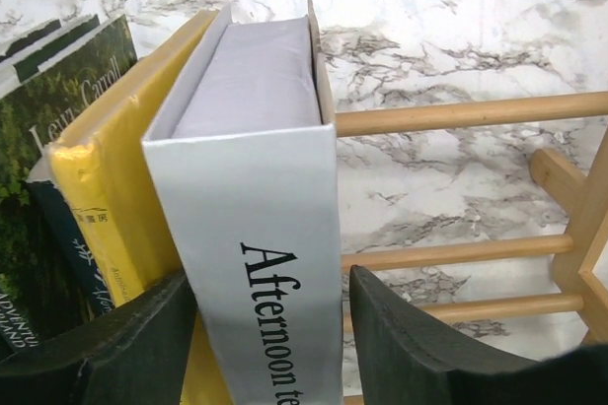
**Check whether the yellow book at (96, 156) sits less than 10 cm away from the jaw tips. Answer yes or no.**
yes

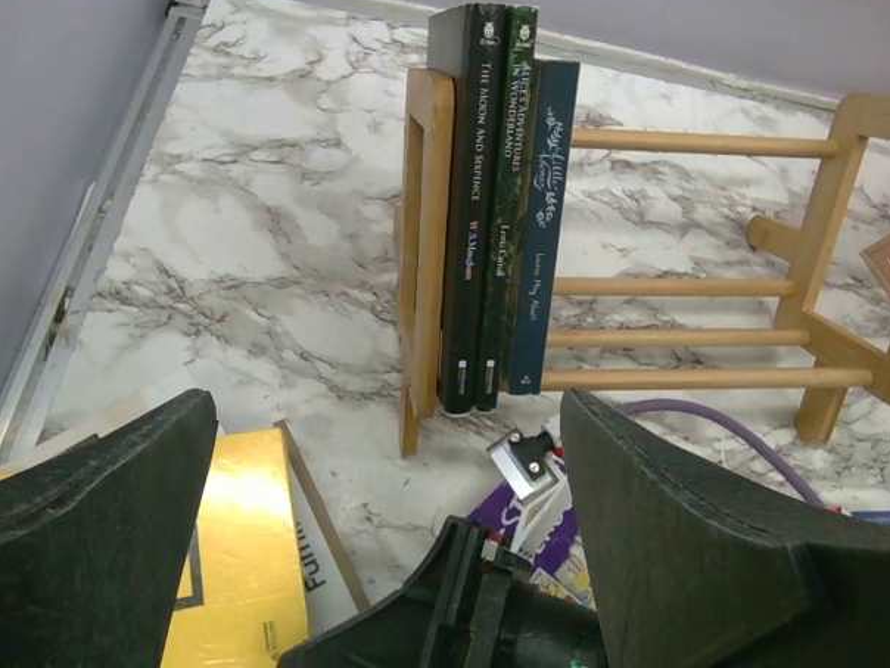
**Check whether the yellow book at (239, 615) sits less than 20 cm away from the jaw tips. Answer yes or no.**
no

